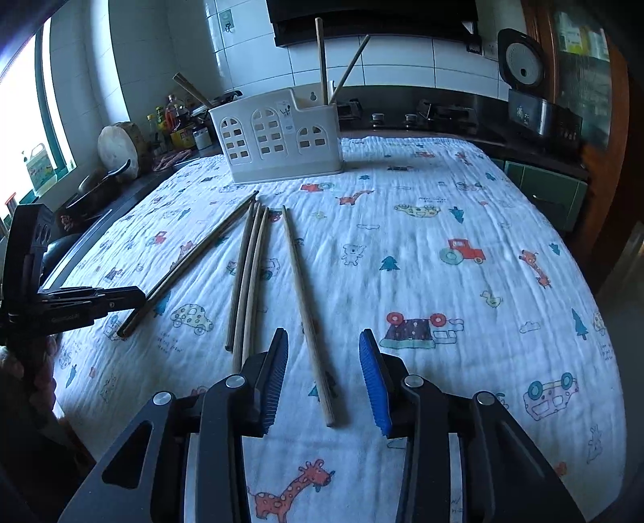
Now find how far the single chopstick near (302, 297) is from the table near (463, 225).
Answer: Around 7.1 inches.
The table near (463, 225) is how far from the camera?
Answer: About 8.8 inches.
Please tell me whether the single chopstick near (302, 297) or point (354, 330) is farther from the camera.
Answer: I think the single chopstick near (302, 297).
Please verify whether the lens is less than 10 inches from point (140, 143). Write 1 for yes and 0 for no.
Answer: 0
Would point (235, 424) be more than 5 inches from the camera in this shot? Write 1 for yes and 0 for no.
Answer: 0
